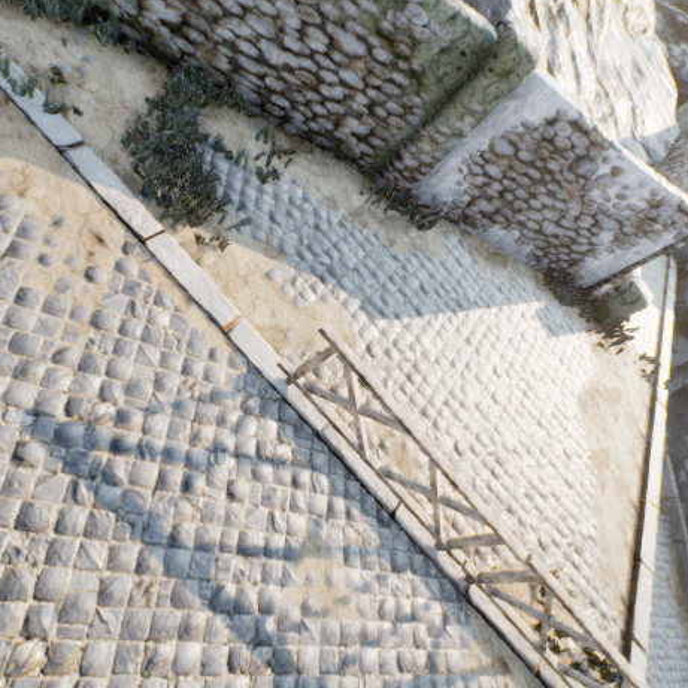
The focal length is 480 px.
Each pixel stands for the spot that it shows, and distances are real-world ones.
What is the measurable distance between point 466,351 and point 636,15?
702 inches

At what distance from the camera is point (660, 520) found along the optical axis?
16.1 meters

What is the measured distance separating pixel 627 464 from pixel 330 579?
24.5ft

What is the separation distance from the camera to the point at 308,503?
18.3ft

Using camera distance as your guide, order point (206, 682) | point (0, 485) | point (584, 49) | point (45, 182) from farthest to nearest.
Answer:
point (584, 49), point (45, 182), point (206, 682), point (0, 485)

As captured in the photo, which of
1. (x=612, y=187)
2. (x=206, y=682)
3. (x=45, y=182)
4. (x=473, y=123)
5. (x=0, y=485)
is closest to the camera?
(x=0, y=485)

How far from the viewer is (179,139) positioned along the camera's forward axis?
21.2 feet

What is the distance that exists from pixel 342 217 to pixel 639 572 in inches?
312

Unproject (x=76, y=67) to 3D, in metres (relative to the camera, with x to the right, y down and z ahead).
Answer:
(-3.57, -3.69, 6.18)

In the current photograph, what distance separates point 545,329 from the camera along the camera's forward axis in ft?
33.9

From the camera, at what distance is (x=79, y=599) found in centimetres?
405

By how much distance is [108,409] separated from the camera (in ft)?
15.6

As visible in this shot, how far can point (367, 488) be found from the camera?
6.07 m

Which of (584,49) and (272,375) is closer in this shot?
(272,375)

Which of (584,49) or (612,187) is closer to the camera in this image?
(612,187)

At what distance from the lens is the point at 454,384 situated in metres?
7.90

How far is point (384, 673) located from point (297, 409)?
9.88ft

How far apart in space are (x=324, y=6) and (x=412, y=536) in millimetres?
7172

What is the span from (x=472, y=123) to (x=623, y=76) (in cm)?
970

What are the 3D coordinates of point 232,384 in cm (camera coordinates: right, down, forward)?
(-133, 47, 564)

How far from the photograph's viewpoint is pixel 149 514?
4.61 m

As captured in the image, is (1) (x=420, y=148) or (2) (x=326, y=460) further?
(1) (x=420, y=148)

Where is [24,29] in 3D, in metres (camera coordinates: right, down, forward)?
(-4.14, -4.07, 5.96)
